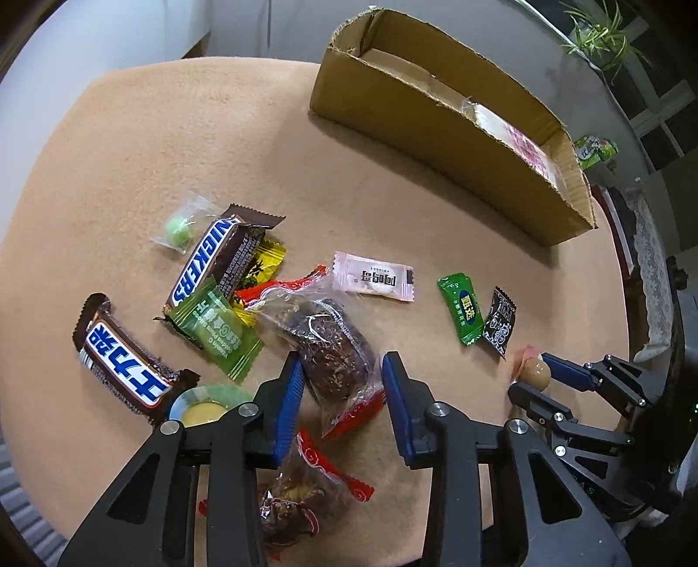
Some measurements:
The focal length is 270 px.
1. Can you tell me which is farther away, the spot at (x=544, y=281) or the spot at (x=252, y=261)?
spot at (x=544, y=281)
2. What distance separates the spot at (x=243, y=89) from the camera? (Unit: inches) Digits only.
6.3
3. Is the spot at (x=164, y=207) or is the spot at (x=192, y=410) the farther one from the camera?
spot at (x=164, y=207)
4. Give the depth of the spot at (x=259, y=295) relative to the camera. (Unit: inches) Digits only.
4.7
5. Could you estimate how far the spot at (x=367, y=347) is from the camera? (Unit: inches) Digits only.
4.6
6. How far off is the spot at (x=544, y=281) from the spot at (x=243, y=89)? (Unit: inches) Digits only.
12.2
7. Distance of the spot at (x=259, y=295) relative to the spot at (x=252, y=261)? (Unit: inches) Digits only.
0.8
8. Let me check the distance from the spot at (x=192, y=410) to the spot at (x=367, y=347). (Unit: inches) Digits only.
3.4
